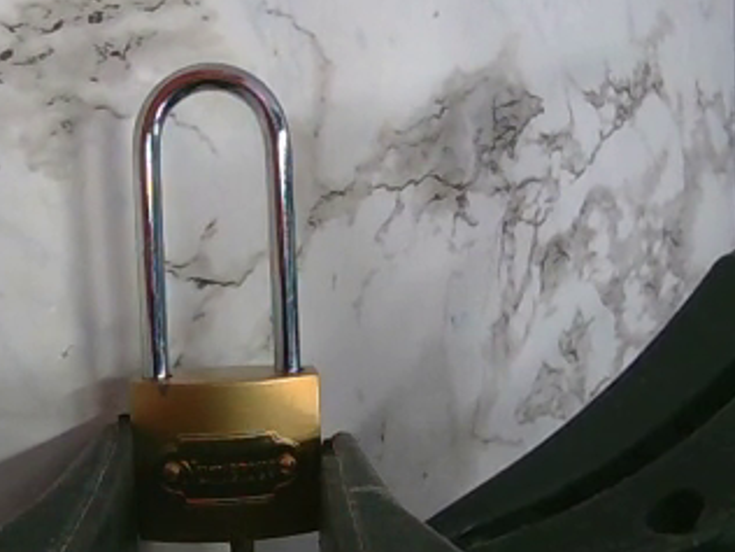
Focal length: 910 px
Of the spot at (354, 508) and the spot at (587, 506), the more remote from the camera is the spot at (587, 506).
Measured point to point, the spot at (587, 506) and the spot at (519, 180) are 6.0 inches apart.
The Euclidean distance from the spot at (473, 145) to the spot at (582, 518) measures 5.3 inches.
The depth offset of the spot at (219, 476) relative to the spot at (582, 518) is -1.4 inches.
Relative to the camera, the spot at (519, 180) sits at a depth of 11.4 inches.
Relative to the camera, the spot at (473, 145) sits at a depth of 10.3 inches.
